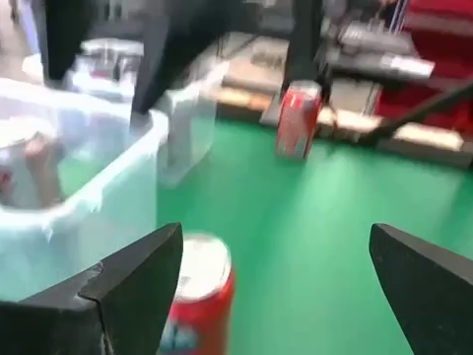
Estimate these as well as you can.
- To put a marker next to the soda can at column 15, row 139 on the side nearest the silver-and-red can at column 302, row 103, should it go on the left or right of the soda can at column 15, row 139 in the photo?
= right
- Someone named the side of the silver-and-red can at column 302, row 103 that the soda can at column 15, row 139 is on and got it right. Which side did they name, left or right?
= left
- Relative to the silver-and-red can at column 302, row 103, does the soda can at column 15, row 139 belong to the background or the foreground of the shot?
= the foreground
- Suppose the soda can at column 15, row 139 and the silver-and-red can at column 302, row 103 traded spots. Would the soda can at column 15, row 139 then be nearer the camera than the silver-and-red can at column 302, row 103?
= no
